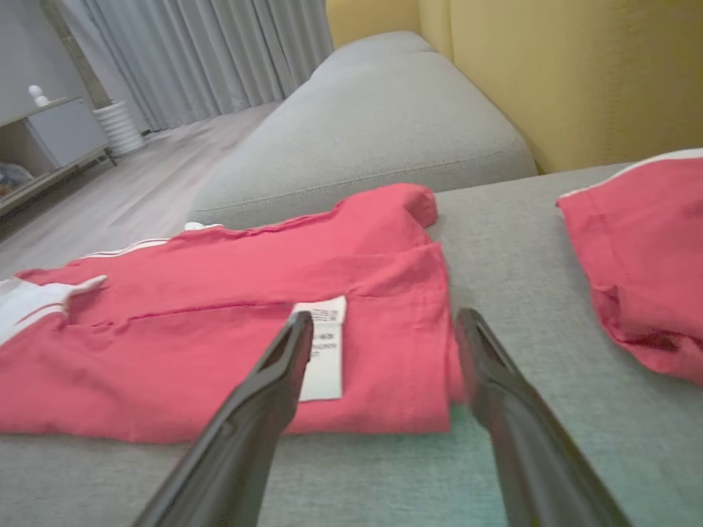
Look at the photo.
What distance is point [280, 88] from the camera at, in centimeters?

339.2 centimeters

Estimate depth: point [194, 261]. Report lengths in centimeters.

31.1 centimeters

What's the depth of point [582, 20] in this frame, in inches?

15.5 inches

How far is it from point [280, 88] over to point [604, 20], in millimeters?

3415 millimeters

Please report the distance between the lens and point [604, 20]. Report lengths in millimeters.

364 millimeters

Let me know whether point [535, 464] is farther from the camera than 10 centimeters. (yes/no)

no

